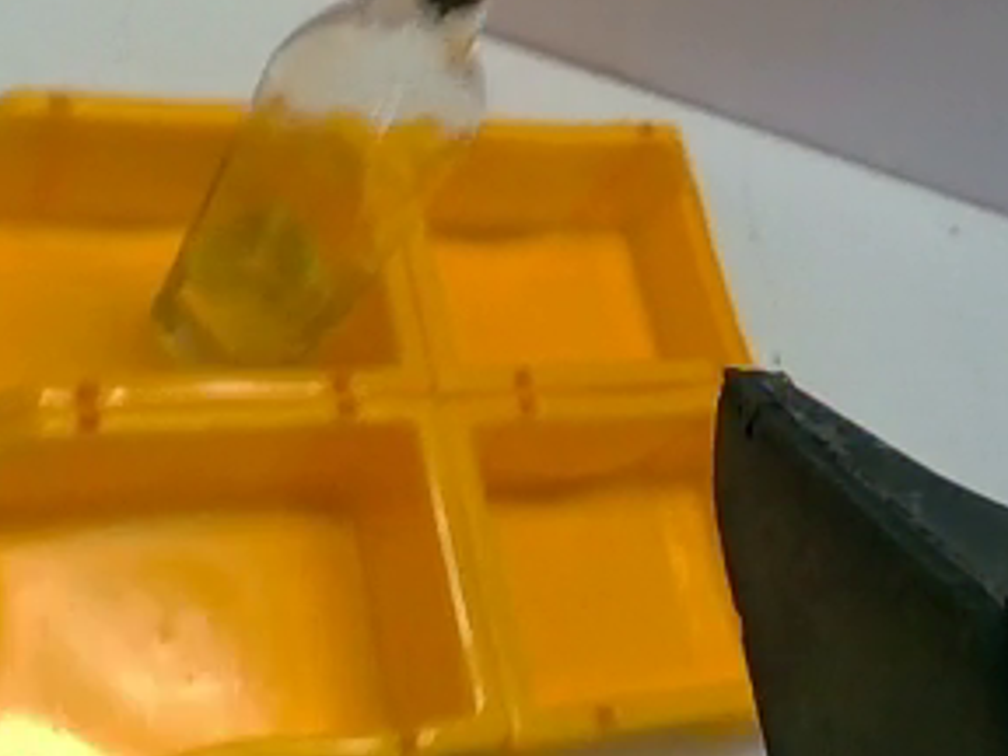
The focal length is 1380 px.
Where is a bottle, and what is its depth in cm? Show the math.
Position in the image: (369, 99)
Opposite edges: (310, 24), (469, 132)
Apparent size = sqrt((469 - 310)^2 + (132 - 24)^2) = 192 px
Actual size: about 5.9 cm
Distance = focal length * actual size / apparent size = 1380 * 5.9 / 192 = 42.4 cm
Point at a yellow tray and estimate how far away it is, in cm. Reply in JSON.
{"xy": [390, 558], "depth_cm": 49.8}
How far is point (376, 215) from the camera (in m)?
0.450
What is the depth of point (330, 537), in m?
0.527
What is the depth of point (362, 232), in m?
0.458
